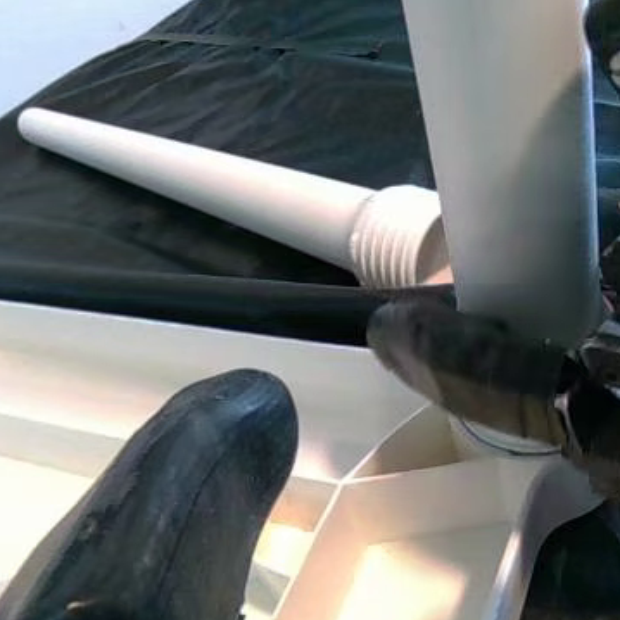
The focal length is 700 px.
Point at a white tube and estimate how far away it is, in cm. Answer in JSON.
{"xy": [491, 16], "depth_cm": 11.8}
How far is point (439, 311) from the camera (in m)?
0.155
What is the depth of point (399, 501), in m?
0.179
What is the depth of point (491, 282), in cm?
15.1
